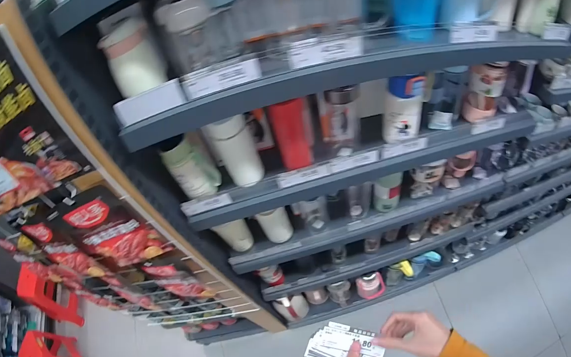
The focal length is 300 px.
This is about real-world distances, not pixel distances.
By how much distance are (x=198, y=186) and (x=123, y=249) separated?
194 mm

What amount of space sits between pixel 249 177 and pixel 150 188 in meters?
0.21

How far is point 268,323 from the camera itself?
1.32 meters

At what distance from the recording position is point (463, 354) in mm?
320

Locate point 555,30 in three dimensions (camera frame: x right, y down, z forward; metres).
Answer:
(0.527, -0.319, 0.374)

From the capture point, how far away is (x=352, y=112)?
0.58 m

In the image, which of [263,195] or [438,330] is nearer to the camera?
[438,330]

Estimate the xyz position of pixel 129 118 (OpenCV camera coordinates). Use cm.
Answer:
(-22.7, -8.6, 39.1)

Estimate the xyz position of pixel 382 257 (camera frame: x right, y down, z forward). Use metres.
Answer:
(0.364, 0.301, 1.083)

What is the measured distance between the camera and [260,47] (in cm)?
45.4

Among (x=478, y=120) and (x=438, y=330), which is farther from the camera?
(x=478, y=120)

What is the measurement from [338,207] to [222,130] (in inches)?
19.11

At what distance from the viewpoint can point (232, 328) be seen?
4.594 feet

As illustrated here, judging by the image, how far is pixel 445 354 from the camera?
1.091 ft

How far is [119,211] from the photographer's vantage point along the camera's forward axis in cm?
44.7

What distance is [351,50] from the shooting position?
0.39 meters

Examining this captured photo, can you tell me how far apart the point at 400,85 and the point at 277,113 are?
0.22 m

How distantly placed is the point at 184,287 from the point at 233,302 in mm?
359

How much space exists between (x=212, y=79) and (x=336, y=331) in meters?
0.40

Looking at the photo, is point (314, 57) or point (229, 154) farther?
point (229, 154)

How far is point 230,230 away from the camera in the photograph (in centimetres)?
77.0
